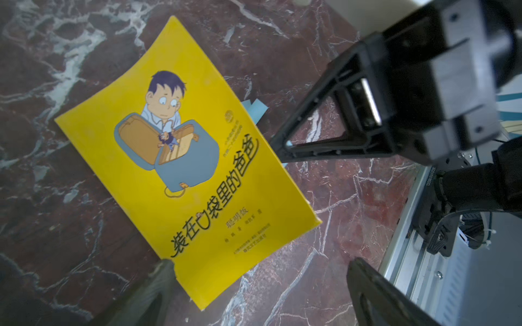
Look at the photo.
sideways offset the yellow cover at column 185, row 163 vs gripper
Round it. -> 0.07 metres to the left
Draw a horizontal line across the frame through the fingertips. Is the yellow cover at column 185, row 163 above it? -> yes
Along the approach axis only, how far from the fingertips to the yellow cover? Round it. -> 0.09 metres
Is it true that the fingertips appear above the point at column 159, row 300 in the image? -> yes
